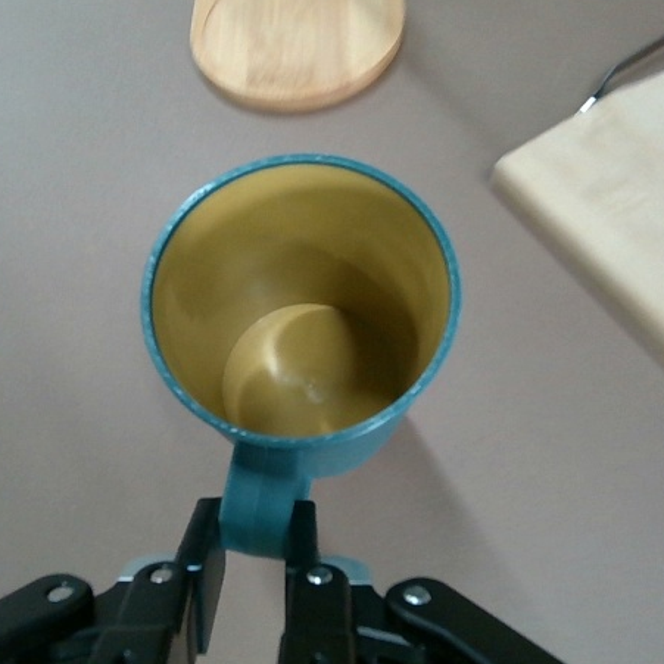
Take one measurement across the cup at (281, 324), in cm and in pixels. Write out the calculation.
Real size ≈ 8.2 cm
Edge pixels: (198, 417), (406, 187)
Size in the image = √((406 - 198)² + (417 - 187)²) = 310 px
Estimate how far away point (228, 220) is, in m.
0.17
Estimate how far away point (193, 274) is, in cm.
17.6
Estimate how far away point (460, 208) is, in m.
0.30
